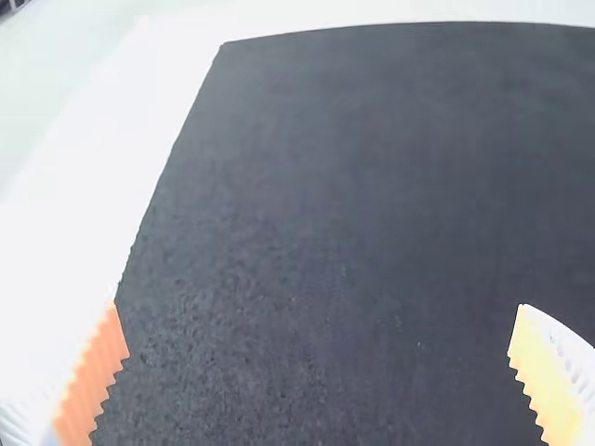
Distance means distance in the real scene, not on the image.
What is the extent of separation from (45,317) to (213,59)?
0.401 m

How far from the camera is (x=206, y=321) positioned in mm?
339

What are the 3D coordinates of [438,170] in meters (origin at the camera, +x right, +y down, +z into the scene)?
(0.095, -0.050, 0.405)

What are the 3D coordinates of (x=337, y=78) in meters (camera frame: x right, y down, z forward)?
(0.017, -0.164, 0.528)

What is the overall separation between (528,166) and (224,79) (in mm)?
359

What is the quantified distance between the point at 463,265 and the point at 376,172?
0.116 meters

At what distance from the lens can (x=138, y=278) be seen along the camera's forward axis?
1.237 ft

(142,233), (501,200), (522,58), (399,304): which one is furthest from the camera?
(522,58)

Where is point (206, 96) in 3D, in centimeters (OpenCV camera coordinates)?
(-12.8, -15.4, 55.0)

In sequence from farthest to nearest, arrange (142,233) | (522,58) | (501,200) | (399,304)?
(522,58) → (142,233) → (501,200) → (399,304)

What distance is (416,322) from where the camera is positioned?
314 mm

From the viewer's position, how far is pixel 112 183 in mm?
470

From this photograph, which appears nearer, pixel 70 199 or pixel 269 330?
pixel 269 330

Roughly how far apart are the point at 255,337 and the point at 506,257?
17.8 centimetres

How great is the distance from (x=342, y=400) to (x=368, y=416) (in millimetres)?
19

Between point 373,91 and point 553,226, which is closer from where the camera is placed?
point 553,226

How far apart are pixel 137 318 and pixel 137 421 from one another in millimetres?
84

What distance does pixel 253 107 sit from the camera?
0.514 metres

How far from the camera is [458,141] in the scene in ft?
1.398

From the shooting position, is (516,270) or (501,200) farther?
(501,200)

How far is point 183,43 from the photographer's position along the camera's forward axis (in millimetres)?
684

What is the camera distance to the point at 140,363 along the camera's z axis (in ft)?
1.060

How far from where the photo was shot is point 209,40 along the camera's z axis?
0.668m
